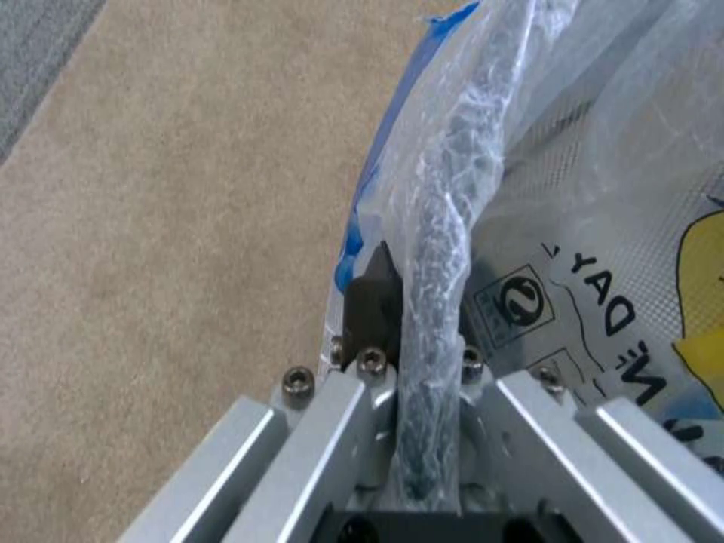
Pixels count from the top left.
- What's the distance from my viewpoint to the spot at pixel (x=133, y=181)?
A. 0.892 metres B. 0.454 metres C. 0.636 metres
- B. 0.454 metres
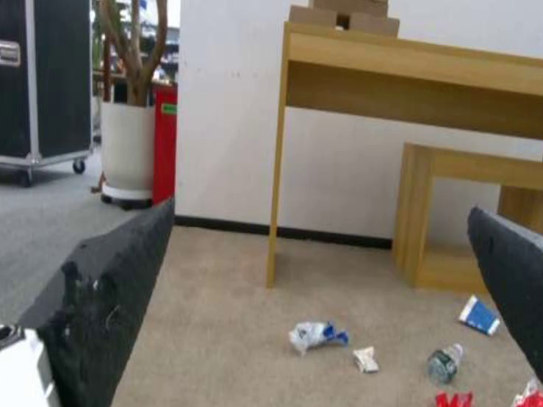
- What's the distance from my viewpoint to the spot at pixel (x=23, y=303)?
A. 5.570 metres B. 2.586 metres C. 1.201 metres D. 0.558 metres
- C. 1.201 metres
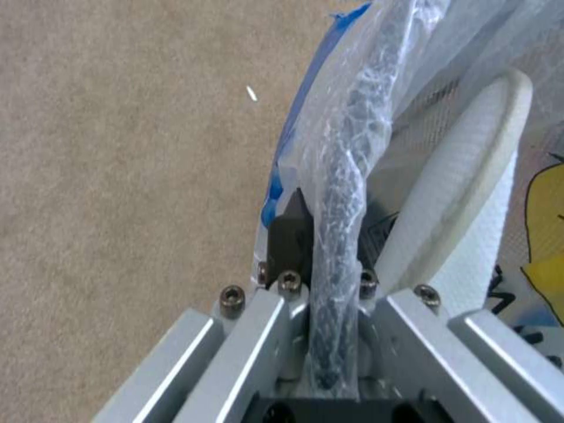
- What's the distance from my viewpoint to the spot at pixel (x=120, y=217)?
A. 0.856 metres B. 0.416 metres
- B. 0.416 metres
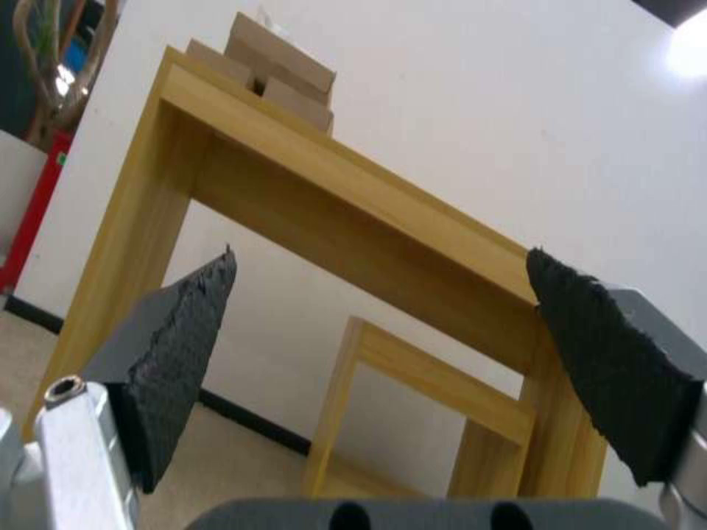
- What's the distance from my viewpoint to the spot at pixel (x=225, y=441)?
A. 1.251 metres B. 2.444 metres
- A. 1.251 metres
